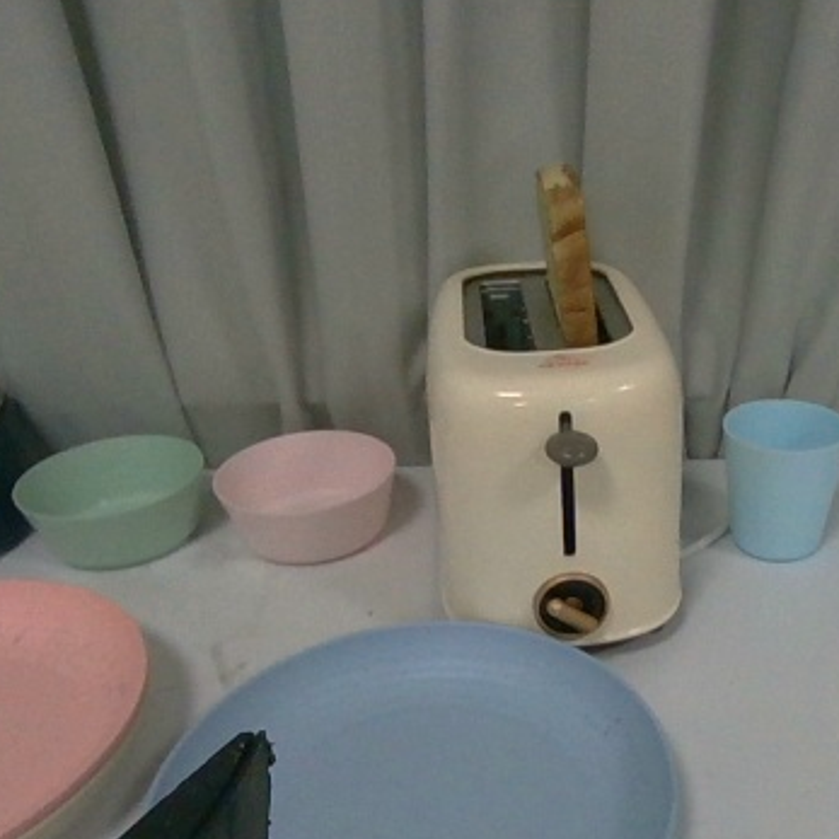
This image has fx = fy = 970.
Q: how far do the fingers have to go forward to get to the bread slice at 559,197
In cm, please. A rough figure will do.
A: 44 cm
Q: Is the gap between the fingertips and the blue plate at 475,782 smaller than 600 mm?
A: yes
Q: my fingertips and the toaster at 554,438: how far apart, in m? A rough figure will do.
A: 0.35 m
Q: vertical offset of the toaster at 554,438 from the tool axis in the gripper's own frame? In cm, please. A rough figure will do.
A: 12 cm down
